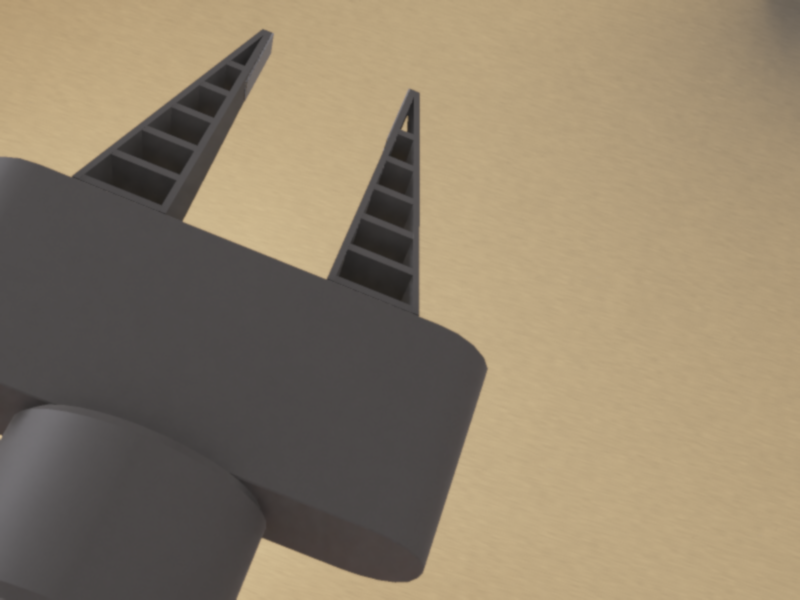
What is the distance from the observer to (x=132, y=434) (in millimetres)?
241

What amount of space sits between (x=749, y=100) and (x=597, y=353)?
1.676 feet

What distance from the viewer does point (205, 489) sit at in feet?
0.802

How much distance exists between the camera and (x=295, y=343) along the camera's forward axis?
275mm

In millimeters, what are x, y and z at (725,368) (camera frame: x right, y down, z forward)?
(471, 99, 1463)

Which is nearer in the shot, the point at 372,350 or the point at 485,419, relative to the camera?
the point at 372,350

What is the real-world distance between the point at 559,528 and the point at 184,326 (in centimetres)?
117.1

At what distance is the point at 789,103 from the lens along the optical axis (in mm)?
1625

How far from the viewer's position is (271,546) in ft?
4.382

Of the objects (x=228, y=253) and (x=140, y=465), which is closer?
(x=140, y=465)

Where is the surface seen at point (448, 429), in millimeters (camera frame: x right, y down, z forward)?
(13, 36, 278)

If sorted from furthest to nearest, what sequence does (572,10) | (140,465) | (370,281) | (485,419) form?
(572,10)
(485,419)
(370,281)
(140,465)

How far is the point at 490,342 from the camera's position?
1453 mm

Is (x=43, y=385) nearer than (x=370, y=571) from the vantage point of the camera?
Yes

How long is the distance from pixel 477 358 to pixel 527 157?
1.303 meters

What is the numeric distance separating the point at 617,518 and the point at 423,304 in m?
0.402

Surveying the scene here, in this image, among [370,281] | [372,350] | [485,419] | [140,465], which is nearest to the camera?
[140,465]

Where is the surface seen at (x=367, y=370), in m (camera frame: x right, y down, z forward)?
(-0.009, 0.019, 0.276)

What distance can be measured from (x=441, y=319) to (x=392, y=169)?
3.719 ft

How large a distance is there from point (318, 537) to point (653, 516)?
3.899 ft

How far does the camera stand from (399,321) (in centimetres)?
28.5

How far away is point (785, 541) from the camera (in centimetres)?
138.2

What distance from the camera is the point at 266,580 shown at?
1321mm
